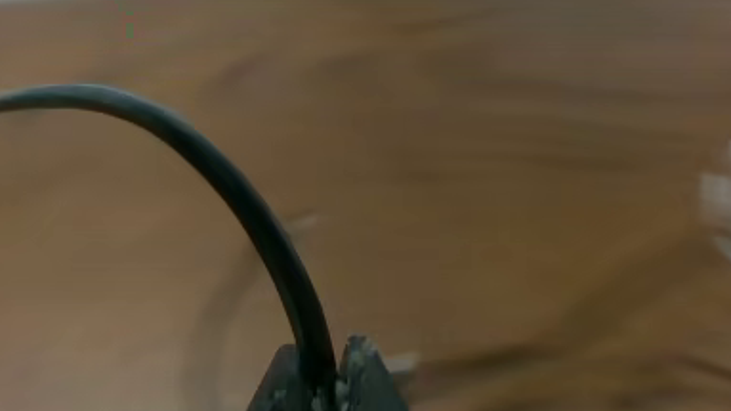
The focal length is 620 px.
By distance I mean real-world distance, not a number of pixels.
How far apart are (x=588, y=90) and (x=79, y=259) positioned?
364mm

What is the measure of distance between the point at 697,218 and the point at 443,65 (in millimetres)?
199

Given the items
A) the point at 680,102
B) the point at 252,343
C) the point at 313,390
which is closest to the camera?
the point at 313,390

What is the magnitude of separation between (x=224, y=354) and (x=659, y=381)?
27.6 centimetres

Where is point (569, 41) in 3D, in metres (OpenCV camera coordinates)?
(0.145, -0.118, 0.452)

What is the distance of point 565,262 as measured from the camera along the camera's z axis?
42.1 cm

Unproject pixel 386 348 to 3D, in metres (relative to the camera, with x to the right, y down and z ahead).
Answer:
(0.012, 0.090, 0.397)

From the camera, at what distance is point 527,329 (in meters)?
0.410

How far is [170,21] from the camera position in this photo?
16.53 inches

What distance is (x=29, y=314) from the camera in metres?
0.375

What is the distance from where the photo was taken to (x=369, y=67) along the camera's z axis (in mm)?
431

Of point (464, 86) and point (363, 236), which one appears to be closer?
point (363, 236)

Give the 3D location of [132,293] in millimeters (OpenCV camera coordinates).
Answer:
(-148, 56, 385)

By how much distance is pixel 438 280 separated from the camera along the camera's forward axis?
409 mm

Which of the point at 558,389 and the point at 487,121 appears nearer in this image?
the point at 558,389

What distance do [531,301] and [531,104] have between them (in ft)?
0.442

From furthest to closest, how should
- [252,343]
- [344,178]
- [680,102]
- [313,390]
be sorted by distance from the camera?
[680,102], [344,178], [252,343], [313,390]

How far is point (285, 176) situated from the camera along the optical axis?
1.344 feet

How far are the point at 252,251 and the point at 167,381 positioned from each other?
0.096 m

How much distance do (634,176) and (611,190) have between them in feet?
0.064

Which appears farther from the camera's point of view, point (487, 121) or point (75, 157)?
point (487, 121)

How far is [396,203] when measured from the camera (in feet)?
1.362

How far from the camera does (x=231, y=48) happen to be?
1.383ft
